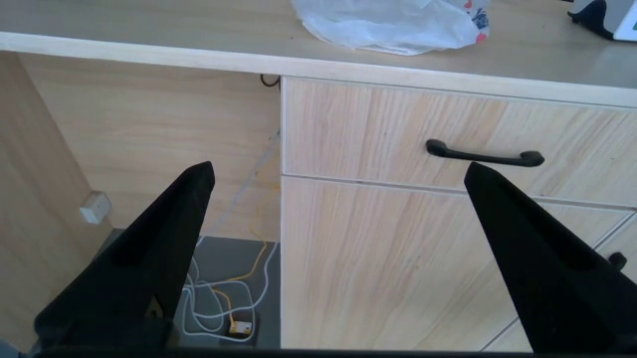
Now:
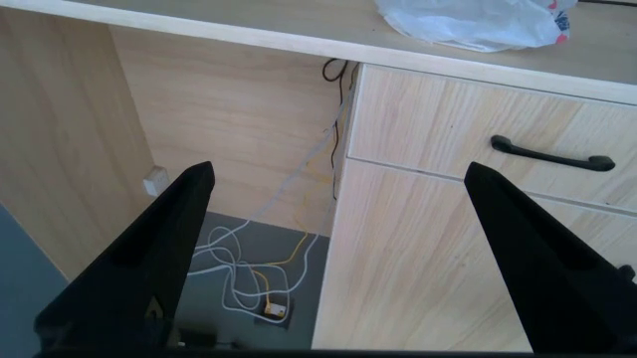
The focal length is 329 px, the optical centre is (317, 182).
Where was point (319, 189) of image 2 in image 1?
[274, 197]
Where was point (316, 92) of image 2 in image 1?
[256, 99]
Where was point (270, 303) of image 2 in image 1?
[234, 322]
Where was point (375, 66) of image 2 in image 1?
[296, 78]
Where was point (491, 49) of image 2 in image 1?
[414, 51]
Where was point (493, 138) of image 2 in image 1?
[427, 143]
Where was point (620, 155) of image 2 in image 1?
[548, 150]
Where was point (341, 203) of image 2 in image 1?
[284, 221]
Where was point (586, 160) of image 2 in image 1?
[518, 157]
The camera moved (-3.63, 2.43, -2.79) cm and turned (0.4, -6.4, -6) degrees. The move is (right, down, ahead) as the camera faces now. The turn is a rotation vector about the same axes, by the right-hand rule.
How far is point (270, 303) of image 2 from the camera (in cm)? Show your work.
Match in image 1: (234, 322)
Lens distortion: small
Without the rotation = (234, 322) rotated by (-0.4, 6.4, 6) degrees = (258, 314)
Disparity in x = 258 − 270 = -12 px
Pixels from centre = 258 − 317 = -59 px
Depth = (focal length × move right − pixels from centre × move ahead) ÷ disparity = (329 × (-3.63) − (-59) × (-2.79)) ÷ (-12) = (-1194.27 − 164.61) ÷ (-12) = -1358.88 ÷ (-12) = 113.2 cm
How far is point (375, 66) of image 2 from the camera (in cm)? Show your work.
Match in image 1: (296, 78)
Lens distortion: small
Without the rotation = (296, 78) rotated by (-0.4, 6.4, 6) degrees = (344, 81)
Disparity in x = 344 − 375 = -31 px
Pixels from centre = 344 − 317 = 27 px
Depth = (focal length × move right − pixels from centre × move ahead) ÷ disparity = (329 × (-3.63) − 27 × (-2.79)) ÷ (-31) = (-1194.27 − (-75.33)) ÷ (-31) = -1118.94 ÷ (-31) = 36.1 cm
